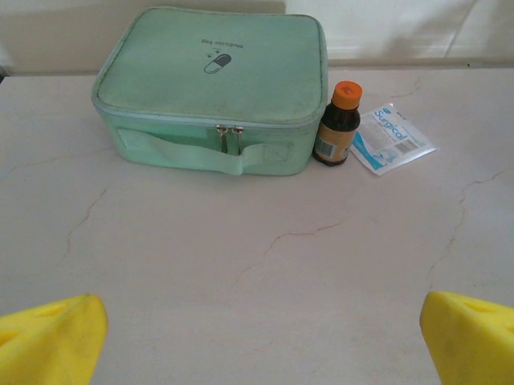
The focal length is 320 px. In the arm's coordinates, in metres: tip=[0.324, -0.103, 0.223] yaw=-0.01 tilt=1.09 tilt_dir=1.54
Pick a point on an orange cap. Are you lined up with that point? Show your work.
Orange cap: pixel (347, 95)
Where the gripper would land if lowered straight down: (252, 383)
Error right in the picture ≈ 0.093 m
Error up in the picture ≈ 0.241 m
Picture right, in the arm's axes = (cos(yaw), sin(yaw)) = (cos(-0.01), sin(-0.01)) = (1.000, -0.010)
Picture up, in the arm's axes = (-sin(yaw), cos(yaw)) = (0.010, 1.000)
Move = error right × picture right + error up × picture up = 0.093 × (1.000, -0.010) + 0.241 × (0.010, 1.000) = (0.095, 0.240) m
Goal = tip + move = (0.324, -0.103) + (0.095, 0.240) = (0.419, 0.137) m
Distance to move = √(0.095² + 0.240²) = 0.258 m
Lined up (within 0.02 m)? 0.258 ≥ 0.02, so no
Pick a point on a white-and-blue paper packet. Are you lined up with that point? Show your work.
White-and-blue paper packet: pixel (391, 141)
Where the gripper would land if lowered straight down: (252, 383)
Error right in the picture ≈ 0.179 m
Error up in the picture ≈ 0.271 m
Picture right, in the arm's axes = (cos(yaw), sin(yaw)) = (cos(-0.01), sin(-0.01)) = (1.000, -0.010)
Picture up, in the arm's axes = (-sin(yaw), cos(yaw)) = (0.010, 1.000)
Move = error right × picture right + error up × picture up = 0.179 × (1.000, -0.010) + 0.271 × (0.010, 1.000) = (0.182, 0.269) m
Goal = tip + move = (0.324, -0.103) + (0.182, 0.269) = (0.506, 0.166) m
Distance to move = √(0.182² + 0.269²) = 0.325 m
Lined up (within 0.02 m)? 0.325 ≥ 0.02, so no
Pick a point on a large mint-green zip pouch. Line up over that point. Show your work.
Large mint-green zip pouch: pixel (213, 81)
Where the gripper would land if lowered straight down: (252, 383)
Error right in the picture ≈ -0.047 m
Error up in the picture ≈ 0.277 m
Picture right, in the arm's axes = (cos(yaw), sin(yaw)) = (cos(-0.01), sin(-0.01)) = (1.000, -0.010)
Picture up, in the arm's axes = (-sin(yaw), cos(yaw)) = (0.010, 1.000)
Move = error right × picture right + error up × picture up = -0.047 × (1.000, -0.010) + 0.277 × (0.010, 1.000) = (-0.044, 0.277) m
Goal = tip + move = (0.324, -0.103) + (-0.044, 0.277) = (0.280, 0.174) m
Distance to move = √((-0.044)² + 0.277²) = 0.280 m
Already lined up (within 0.02 m)? 0.280 ≥ 0.02, so no
